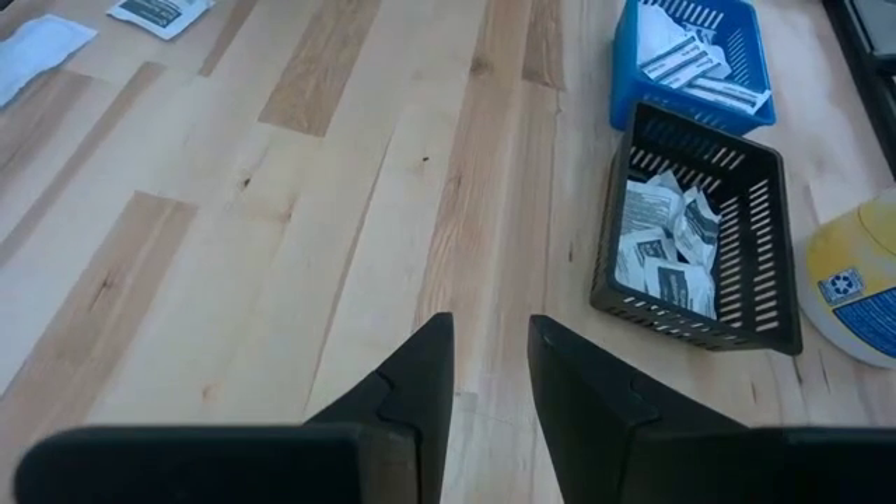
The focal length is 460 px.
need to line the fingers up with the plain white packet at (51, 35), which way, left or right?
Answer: Left
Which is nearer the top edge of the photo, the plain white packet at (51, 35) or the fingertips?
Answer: The plain white packet at (51, 35)
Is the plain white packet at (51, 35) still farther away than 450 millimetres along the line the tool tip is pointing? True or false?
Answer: False
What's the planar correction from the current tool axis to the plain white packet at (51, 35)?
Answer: Left 276 millimetres, then up 87 millimetres
